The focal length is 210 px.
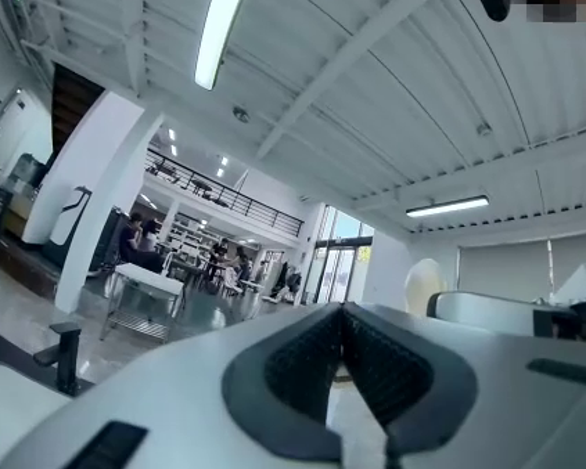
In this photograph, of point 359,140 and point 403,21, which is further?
point 359,140

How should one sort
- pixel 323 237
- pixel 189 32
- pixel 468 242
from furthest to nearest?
pixel 323 237, pixel 468 242, pixel 189 32

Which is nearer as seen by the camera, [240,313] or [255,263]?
[240,313]

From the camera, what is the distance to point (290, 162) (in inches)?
118.96

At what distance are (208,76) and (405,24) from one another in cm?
156.9

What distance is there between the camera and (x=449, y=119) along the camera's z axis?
4.383 feet

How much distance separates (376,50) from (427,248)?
12.981 feet

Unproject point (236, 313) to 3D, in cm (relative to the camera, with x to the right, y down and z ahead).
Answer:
(-107.1, 147.3, 389.6)

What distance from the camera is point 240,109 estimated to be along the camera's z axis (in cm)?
171.4

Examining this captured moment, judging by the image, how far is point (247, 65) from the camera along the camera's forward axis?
155.6cm

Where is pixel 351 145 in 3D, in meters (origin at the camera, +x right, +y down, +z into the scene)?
(0.654, -1.023, 2.197)

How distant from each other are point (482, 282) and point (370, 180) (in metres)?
2.887

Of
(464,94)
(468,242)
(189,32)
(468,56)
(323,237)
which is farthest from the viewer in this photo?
(323,237)

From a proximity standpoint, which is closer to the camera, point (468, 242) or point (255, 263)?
point (468, 242)

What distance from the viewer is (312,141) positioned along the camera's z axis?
2.370 m

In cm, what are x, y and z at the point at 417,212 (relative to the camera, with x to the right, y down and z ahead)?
(168.7, -26.8, 251.1)

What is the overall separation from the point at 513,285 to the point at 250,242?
5.786 meters

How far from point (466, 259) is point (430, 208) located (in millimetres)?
1973

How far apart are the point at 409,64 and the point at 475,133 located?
97.5 centimetres

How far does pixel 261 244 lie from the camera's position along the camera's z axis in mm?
5534

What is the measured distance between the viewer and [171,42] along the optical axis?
1441 mm

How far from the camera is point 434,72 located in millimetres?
1015

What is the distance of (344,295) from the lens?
5.214 m
